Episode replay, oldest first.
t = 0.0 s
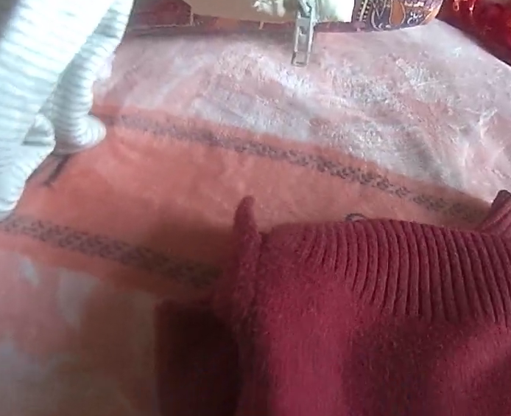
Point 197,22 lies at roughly 36 cm from the camera.
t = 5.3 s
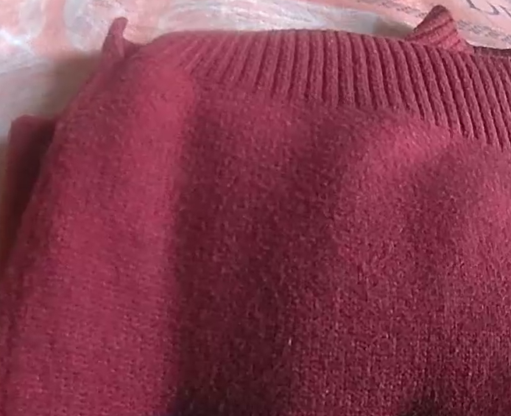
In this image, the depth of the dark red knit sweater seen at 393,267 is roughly 12 cm.
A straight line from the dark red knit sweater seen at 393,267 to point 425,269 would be 1 cm long.
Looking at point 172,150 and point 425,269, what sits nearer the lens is point 425,269.
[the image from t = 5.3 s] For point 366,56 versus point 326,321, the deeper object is point 366,56.
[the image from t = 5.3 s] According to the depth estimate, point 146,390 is 10 cm from the camera.
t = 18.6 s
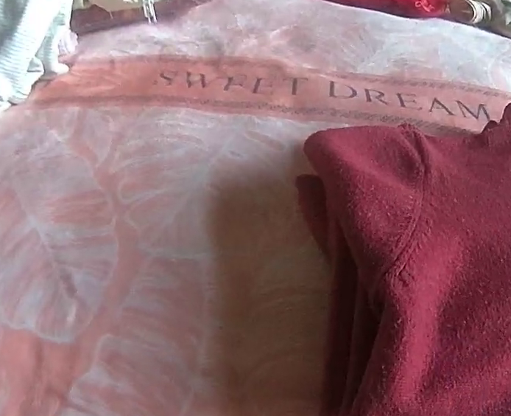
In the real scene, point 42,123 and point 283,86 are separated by 30 cm, point to point.
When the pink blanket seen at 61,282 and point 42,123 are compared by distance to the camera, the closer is the pink blanket seen at 61,282.
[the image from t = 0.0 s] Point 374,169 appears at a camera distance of 30 cm.
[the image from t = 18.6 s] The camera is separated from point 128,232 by 37 cm.
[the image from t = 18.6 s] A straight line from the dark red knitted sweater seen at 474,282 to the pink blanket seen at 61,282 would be 30 cm long.
